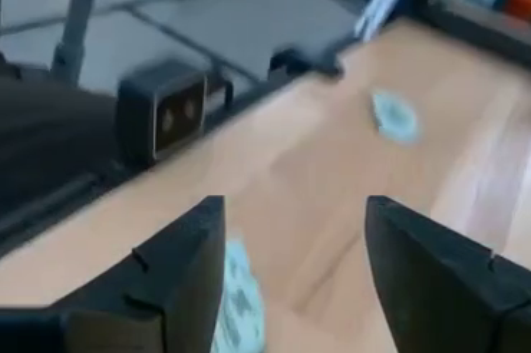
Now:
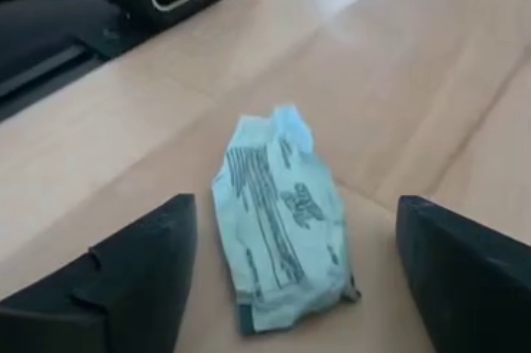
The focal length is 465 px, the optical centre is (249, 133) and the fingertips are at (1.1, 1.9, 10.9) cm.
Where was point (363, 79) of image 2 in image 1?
[280, 218]
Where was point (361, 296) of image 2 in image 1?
out of view
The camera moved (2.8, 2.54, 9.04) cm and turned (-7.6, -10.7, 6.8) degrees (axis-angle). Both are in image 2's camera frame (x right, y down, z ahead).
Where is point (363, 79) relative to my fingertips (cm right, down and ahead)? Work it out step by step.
Match in image 1: (280, 218)
Lens distortion: small
Without the rotation = (280, 218) rotated by (7.6, 10.7, -6.8) degrees = (375, 148)
Parallax in y = 148 - 79 = 69 px
Pixels from centre = 148 - 133 = 15 px
Depth = (focal length * move down - pixels from centre * move ahead) / parallax = (465 * 2.54 - 15 * 9.04) / 69 = (1181.1 - 135.6) / 69 = 1045.5 / 69 = 15.2 cm
Right of the camera = (x - centre x) * depth / focal length = (363 - 249) * 15.2 / 465 = 3.7 cm
Down from the camera = (y - centre y) * depth / focal length = (79 - 133) * 15.2 / 465 = -1.8 cm
From the fingertips = (right, down, depth) - fingertips = (3.7, -1.8, 15.2) - (1.1, 1.9, 10.9) = (2.6, -3.7, 4.3) cm
Between the fingers? no
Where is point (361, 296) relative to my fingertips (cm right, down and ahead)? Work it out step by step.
Match in image 1: out of view, so can't triangulate
Estimated depth ≈ 9.8 cm
Right of the camera = (x - centre x) * depth / focal length = (361 - 249) * 9.8 / 465 = 2.4 cm
Down from the camera = (y - centre y) * depth / focal length = (296 - 133) * 9.8 / 465 = 3.4 cm
From the fingertips = (right, down, depth) - fingertips = (2.4, 3.4, 9.8) - (1.1, 1.9, 10.9) = (1.3, 1.5, -1.1) cm
Between the fingers? maybe
